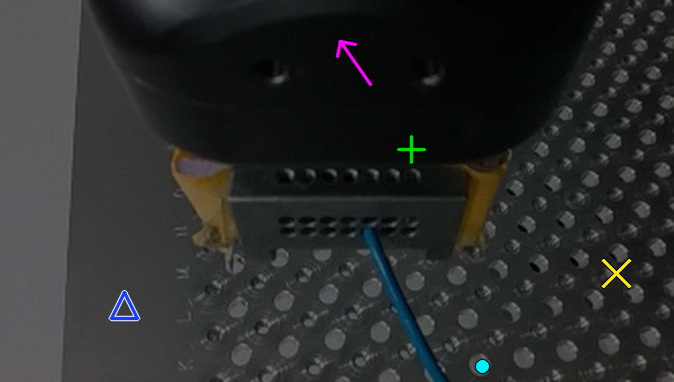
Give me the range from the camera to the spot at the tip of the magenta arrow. ~2.8 inches
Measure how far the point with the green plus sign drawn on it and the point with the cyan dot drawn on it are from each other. ~7.9 inches
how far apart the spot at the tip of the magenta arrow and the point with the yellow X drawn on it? ~10.1 inches
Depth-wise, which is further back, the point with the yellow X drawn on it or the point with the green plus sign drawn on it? the point with the yellow X drawn on it
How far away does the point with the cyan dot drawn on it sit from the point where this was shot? ~10.4 inches
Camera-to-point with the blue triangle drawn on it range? ~10.7 inches
